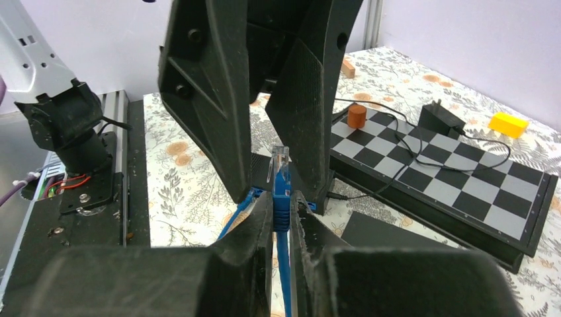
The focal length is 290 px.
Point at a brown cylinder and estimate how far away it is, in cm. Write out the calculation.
Pixel: (357, 110)
Edge pixels: (355, 128), (357, 104)
Size in the image = √((357 - 355)² + (128 - 104)²) = 24 px
Physical size ≈ 3.9 cm
Depth = focal length · physical size / size in the image = 290 · 3.9 / 24 = 47.1 cm
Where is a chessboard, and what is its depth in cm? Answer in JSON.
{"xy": [495, 198], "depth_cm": 35.2}
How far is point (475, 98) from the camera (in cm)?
61.0
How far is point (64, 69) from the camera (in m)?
0.379
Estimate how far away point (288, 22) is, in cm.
15.3
